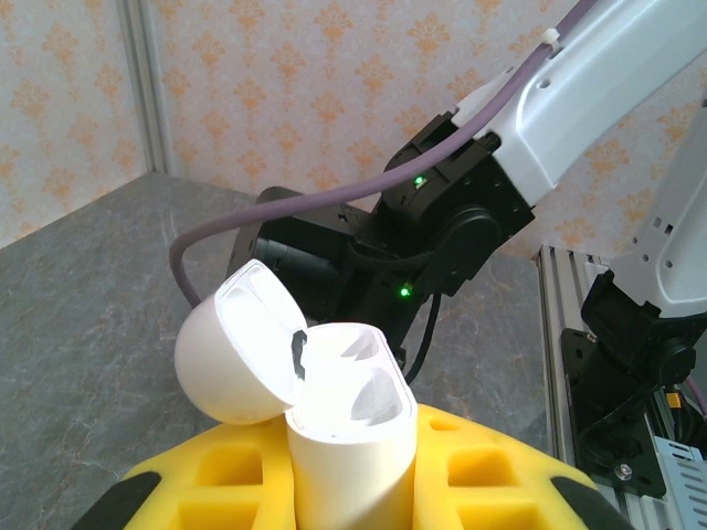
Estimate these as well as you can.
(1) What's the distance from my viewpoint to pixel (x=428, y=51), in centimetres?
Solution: about 61.7 cm
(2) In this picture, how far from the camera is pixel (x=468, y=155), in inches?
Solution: about 8.8 in
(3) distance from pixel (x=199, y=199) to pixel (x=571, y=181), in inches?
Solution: about 23.5 in
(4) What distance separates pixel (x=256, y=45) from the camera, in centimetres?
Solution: about 68.7 cm
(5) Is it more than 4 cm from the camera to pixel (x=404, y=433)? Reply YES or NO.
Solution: YES
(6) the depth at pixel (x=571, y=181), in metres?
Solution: about 0.649 m
